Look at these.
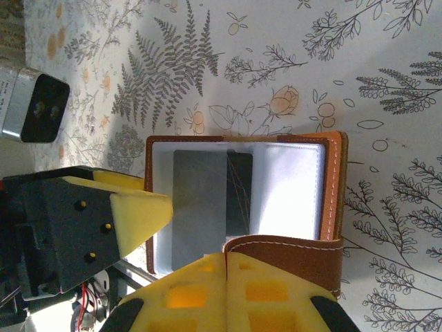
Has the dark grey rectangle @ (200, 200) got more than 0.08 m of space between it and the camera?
Yep

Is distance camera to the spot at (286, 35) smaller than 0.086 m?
Nope

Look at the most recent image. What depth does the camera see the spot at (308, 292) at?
Close to 0.066 m.

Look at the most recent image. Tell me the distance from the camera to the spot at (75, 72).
The spot at (75, 72) sits about 0.356 m away.

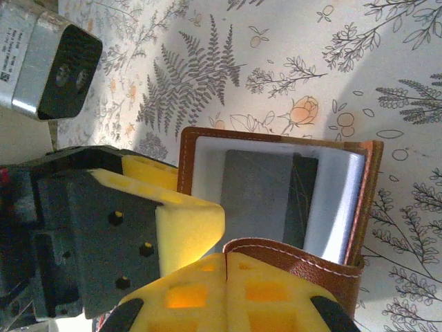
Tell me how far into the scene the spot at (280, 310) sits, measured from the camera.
That's 0.059 m.

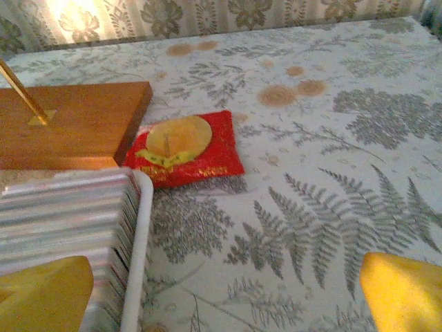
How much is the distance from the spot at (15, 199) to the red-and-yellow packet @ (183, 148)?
~0.121 m

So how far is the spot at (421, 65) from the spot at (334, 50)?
Roughly 0.100 m in a straight line.

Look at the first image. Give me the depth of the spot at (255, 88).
Roughly 0.172 m from the viewpoint.

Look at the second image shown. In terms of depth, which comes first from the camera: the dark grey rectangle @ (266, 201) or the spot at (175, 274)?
The nearer one is the spot at (175, 274).

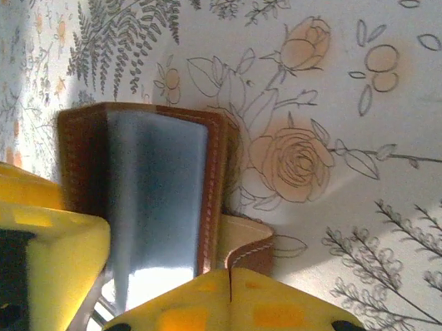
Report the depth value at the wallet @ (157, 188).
About 0.141 m.

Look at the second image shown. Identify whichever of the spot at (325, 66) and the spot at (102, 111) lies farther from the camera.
The spot at (102, 111) is further away.

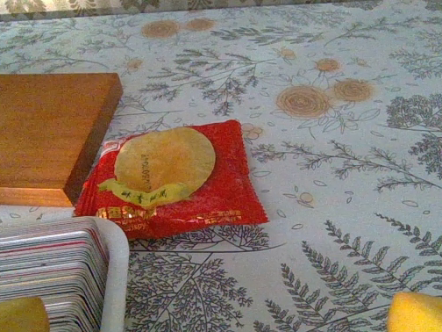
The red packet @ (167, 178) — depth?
0.193 m or so.

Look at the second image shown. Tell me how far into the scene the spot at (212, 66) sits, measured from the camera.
0.220 m.

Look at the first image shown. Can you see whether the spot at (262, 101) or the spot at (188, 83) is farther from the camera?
The spot at (188, 83) is deeper.

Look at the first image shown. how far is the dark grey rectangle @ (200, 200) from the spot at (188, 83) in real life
Roughly 0.096 m.

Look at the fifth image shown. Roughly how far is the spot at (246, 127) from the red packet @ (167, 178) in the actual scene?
I'd say 0.081 m.

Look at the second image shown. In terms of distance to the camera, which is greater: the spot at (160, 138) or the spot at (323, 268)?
It would be the spot at (160, 138).

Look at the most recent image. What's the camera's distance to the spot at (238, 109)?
I'd estimate 0.264 m.

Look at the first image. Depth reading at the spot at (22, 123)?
It's 0.148 m away.

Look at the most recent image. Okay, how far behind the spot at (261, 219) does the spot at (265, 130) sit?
by 0.067 m

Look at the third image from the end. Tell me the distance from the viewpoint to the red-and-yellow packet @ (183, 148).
0.232 m from the camera.

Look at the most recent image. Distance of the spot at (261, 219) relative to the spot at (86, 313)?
0.096 m

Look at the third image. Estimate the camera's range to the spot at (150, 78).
Around 0.351 m.

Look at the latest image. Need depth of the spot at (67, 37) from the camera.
Somewhere near 0.358 m.

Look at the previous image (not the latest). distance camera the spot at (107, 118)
I'd say 0.144 m.

